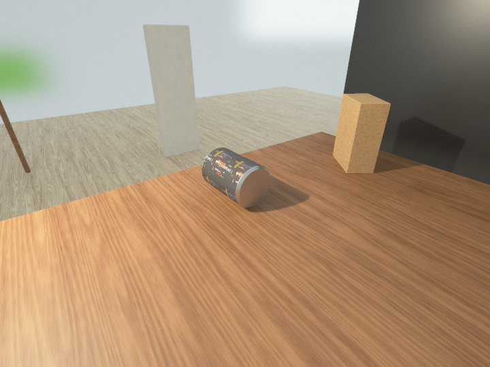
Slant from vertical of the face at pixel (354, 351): 90°
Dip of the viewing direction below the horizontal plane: 29°
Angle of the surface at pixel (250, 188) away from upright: 0°
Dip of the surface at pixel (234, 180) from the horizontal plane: 59°
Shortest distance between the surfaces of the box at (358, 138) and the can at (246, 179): 20 cm
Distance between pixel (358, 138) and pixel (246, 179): 26 cm
